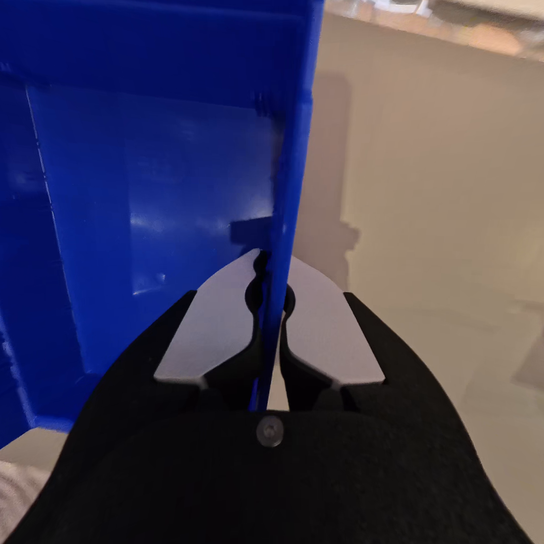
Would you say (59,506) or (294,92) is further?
(294,92)

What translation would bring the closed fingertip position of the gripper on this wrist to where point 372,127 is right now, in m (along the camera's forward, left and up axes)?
(0.005, -0.065, 0.083)

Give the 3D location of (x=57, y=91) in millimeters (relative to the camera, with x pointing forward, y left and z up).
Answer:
(154, 145, 122)

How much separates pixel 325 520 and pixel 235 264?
8.9cm

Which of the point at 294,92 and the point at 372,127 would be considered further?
the point at 372,127

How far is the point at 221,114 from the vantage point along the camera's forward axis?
0.484 ft

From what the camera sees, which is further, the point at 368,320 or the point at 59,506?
the point at 368,320

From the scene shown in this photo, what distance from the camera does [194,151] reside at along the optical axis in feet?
0.52

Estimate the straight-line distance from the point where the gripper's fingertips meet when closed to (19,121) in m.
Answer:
0.20

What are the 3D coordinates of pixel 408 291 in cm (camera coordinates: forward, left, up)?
(18.2, -10.9, -1.5)

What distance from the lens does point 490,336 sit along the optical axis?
188 millimetres

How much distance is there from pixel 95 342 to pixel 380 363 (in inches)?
10.42

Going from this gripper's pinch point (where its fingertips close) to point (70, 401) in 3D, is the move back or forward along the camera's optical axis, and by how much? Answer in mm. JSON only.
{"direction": "forward", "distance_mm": 70}

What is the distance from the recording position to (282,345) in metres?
0.07

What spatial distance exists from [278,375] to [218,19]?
24.1 centimetres

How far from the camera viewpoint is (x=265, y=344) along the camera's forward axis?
99 millimetres

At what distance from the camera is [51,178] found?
0.578 feet

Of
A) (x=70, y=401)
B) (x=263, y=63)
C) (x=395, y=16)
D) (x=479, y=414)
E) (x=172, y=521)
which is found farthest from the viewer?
(x=479, y=414)

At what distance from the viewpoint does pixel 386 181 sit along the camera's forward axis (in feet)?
0.52

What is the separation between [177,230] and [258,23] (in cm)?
13.5

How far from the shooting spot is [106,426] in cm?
5.2

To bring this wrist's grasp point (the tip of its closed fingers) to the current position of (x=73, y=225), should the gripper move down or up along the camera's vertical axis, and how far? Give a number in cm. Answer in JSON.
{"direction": "up", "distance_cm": 2.8}

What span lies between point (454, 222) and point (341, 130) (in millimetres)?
102

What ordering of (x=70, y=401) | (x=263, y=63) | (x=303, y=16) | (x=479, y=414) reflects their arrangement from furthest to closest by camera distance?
(x=479, y=414) → (x=70, y=401) → (x=263, y=63) → (x=303, y=16)

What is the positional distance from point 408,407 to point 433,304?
0.523 feet

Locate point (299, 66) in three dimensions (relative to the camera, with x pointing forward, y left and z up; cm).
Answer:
(7.1, -0.9, 6.3)

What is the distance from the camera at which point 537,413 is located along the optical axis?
245 mm
